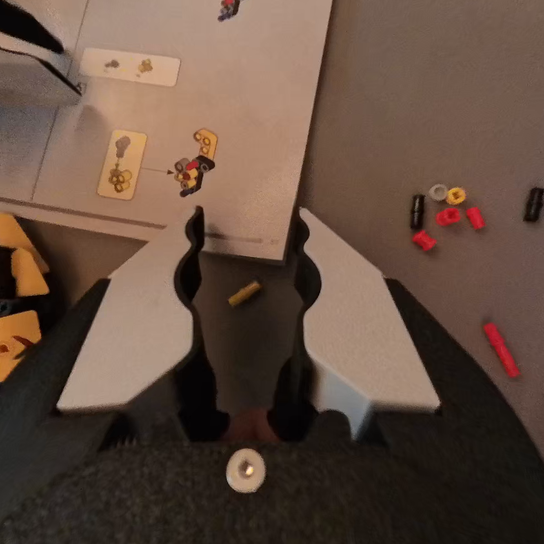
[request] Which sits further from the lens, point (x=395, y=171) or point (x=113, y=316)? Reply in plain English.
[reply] Point (x=395, y=171), it's more distant.
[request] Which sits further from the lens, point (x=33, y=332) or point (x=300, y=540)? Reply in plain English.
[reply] Point (x=33, y=332), it's more distant.
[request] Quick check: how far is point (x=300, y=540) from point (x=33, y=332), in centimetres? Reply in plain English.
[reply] ~12.9 cm
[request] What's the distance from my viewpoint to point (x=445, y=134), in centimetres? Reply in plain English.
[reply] Somewhere near 16.4 cm.
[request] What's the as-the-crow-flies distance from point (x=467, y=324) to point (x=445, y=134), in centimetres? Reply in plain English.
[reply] 9.3 cm
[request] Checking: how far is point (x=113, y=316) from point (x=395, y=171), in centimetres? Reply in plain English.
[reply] Somewhere around 14.3 cm.
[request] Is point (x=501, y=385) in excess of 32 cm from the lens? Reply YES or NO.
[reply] NO
